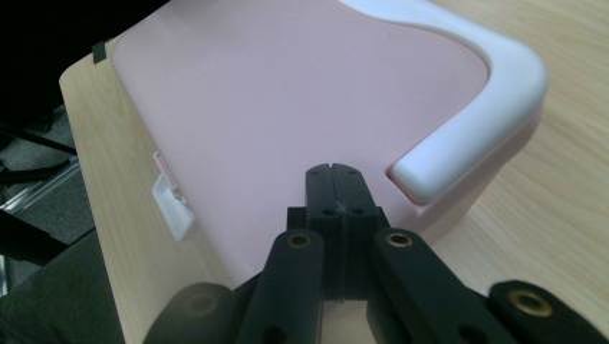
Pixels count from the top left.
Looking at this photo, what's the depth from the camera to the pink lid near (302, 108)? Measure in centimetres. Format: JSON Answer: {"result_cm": 13.1}
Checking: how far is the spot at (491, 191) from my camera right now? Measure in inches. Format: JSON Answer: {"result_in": 9.9}
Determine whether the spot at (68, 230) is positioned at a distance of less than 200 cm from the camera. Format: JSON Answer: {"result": true}
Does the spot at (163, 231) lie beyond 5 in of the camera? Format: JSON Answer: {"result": true}
